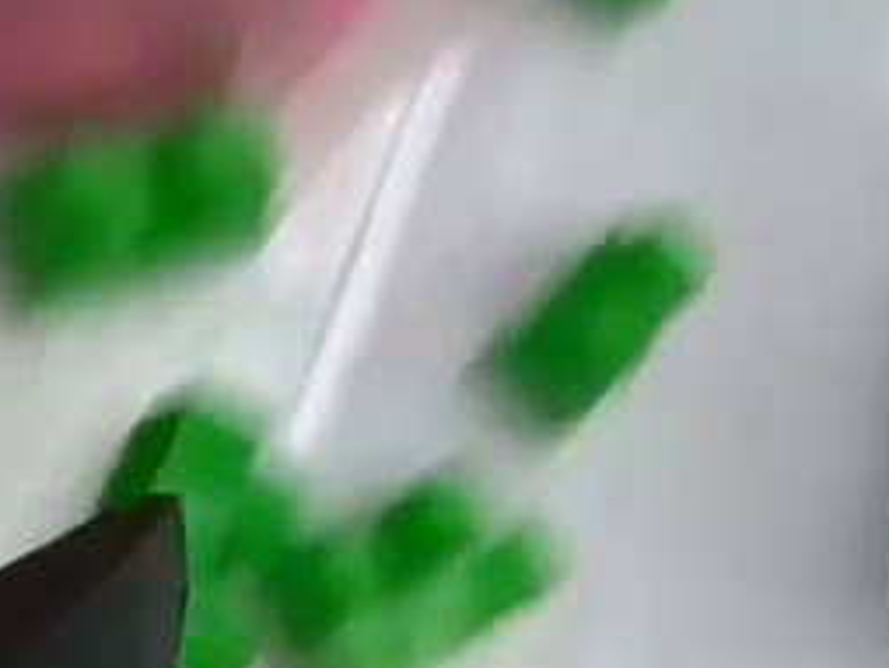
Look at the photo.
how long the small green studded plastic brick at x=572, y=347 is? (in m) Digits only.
0.068

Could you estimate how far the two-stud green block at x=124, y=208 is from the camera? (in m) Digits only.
0.246

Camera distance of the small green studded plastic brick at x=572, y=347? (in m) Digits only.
0.304

